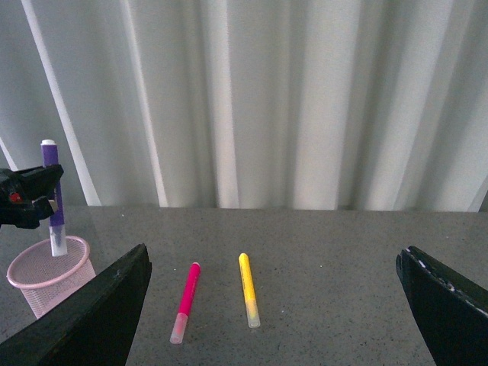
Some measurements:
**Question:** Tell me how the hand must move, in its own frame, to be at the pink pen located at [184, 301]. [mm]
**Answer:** The TCP reaches the pink pen located at [184, 301] after a tool-frame translation of 93 mm to the left, 283 mm down and 212 mm forward.

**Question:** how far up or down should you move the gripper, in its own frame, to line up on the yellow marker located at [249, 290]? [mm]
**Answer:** It's 281 mm down.

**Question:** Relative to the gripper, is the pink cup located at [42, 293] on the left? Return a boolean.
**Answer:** true

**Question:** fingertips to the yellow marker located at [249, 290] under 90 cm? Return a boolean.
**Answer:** true

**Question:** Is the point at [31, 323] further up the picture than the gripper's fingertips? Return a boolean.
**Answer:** False.

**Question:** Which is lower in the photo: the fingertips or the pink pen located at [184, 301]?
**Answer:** The pink pen located at [184, 301] is lower in the photo.

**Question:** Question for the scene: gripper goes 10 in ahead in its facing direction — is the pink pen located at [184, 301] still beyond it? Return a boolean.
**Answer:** false

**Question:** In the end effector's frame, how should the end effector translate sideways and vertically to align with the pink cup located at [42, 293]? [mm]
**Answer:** It's 230 mm to the left and 196 mm down in the gripper's frame.

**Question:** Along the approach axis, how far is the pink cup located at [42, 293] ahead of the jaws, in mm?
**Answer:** 150 mm along the approach axis.

